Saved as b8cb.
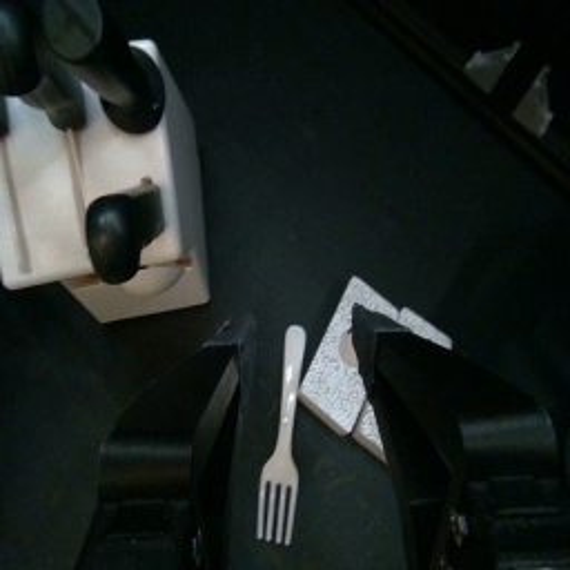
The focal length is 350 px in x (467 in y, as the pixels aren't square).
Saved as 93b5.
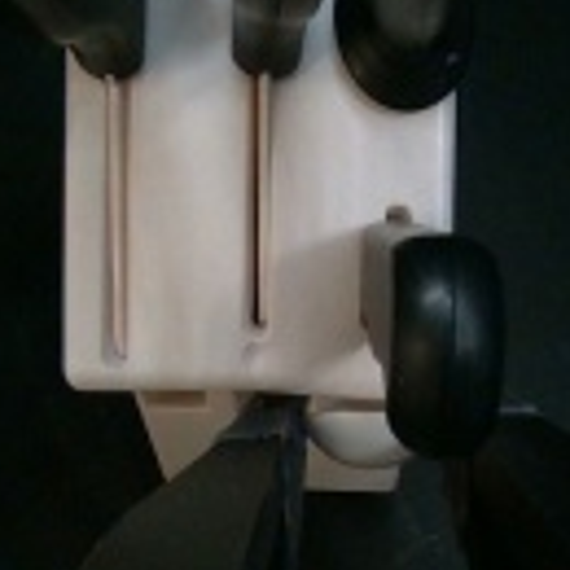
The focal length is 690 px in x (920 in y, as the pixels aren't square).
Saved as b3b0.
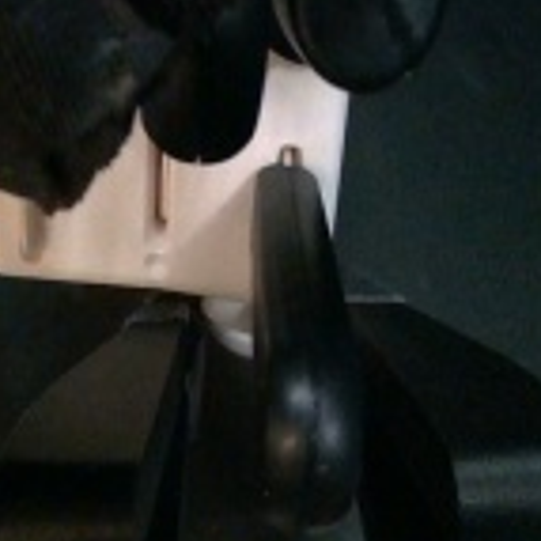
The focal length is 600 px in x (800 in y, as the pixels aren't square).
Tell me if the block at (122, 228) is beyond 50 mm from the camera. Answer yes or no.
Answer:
yes
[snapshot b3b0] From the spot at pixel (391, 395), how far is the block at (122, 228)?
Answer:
approx. 56 mm
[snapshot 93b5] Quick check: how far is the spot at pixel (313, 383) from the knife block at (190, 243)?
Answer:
approx. 27 mm
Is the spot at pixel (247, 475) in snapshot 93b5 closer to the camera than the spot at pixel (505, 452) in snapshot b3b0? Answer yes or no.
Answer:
no
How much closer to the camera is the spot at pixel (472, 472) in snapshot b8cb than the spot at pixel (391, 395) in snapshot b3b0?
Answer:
23 mm
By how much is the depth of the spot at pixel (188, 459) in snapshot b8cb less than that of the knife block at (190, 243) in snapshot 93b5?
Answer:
48 mm
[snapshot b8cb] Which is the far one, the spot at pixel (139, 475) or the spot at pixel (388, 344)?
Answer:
the spot at pixel (388, 344)
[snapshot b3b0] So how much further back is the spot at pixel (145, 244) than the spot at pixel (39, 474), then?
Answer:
approx. 44 mm
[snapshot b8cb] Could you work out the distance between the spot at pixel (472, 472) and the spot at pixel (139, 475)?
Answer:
approx. 68 mm
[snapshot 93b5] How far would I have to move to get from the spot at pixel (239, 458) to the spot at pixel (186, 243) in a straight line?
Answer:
approx. 30 mm
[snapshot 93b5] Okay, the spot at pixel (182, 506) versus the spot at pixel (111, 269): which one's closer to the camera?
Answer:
the spot at pixel (182, 506)
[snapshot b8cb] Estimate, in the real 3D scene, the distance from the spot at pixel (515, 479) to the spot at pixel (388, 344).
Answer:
approx. 44 mm
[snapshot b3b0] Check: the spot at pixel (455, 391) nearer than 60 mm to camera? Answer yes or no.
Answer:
no
